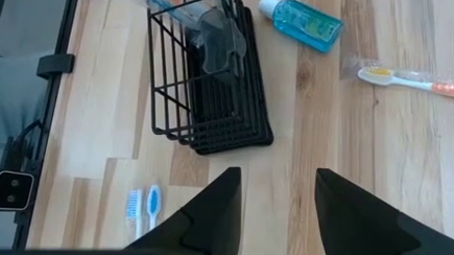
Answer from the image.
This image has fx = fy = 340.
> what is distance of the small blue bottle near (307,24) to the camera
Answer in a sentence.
From where the picture was taken, the small blue bottle near (307,24) is about 13 inches away.
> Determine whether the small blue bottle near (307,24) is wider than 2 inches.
no
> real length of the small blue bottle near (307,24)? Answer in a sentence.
The object referred to as the small blue bottle near (307,24) is roughly 4 inches long.
